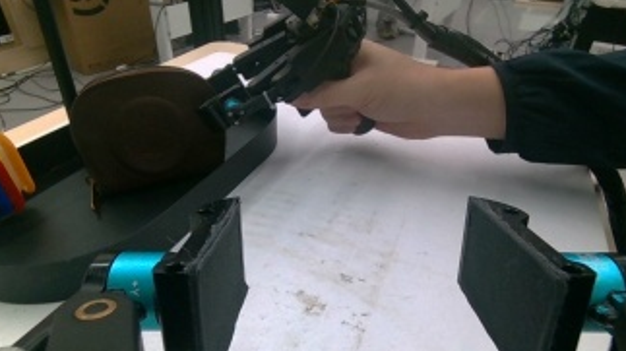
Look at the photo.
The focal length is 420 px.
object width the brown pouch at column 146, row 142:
0.09 metres
